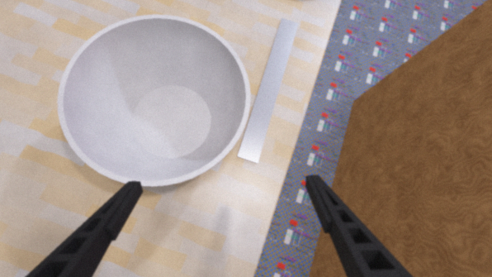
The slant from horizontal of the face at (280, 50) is 0°.
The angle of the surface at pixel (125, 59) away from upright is 23°.
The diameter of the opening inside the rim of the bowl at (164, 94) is 15.6 cm.
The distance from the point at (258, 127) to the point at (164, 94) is 12.1 cm.
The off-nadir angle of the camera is 17°.
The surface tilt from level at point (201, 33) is 84°.
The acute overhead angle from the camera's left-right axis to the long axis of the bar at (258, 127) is 73°.
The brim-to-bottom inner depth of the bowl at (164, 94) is 7.5 cm.
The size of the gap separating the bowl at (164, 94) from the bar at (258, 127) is 3.1 cm.
